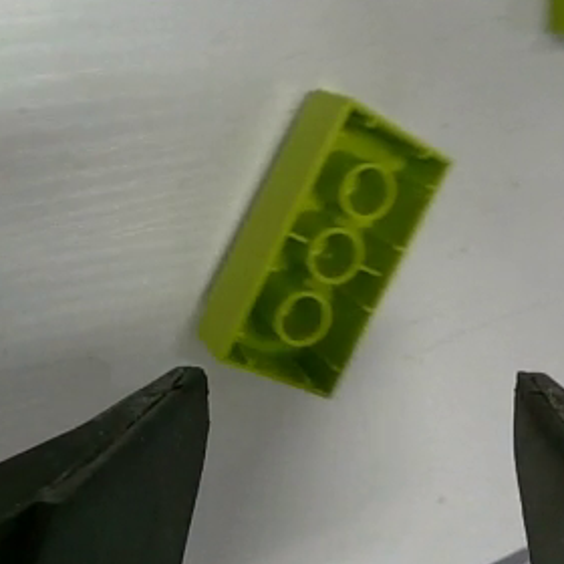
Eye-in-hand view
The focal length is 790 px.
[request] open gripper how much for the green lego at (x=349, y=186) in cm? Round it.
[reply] 4 cm.
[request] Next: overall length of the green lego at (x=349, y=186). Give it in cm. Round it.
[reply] 6 cm.
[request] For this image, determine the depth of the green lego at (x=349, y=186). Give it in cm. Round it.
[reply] 18 cm.
